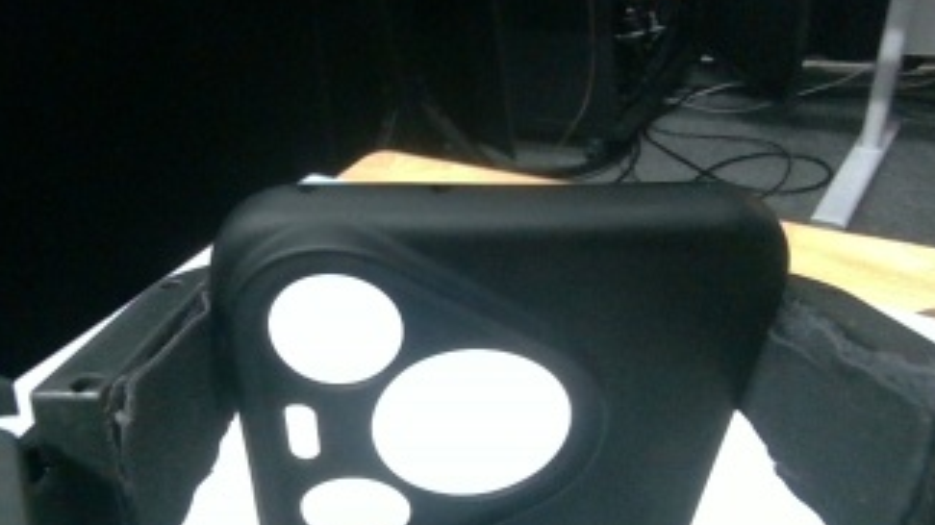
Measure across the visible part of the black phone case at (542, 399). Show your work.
Physical size ≈ 7.0 cm
Edge pixels: (238, 399), (737, 399)
Size in the image = 737 - 238 = 499 px
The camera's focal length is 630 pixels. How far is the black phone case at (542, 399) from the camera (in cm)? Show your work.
Depth = focal length · physical size / size in the image = 630 · 7.0 / 499 = 8.8 cm
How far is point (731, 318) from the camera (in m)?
0.08
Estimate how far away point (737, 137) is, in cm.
172.4
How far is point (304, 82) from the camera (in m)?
1.42
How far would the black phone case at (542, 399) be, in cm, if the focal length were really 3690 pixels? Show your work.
Depth = focal length · physical size / size in the image = 3690 · 7.0 / 499 = 51.8 cm
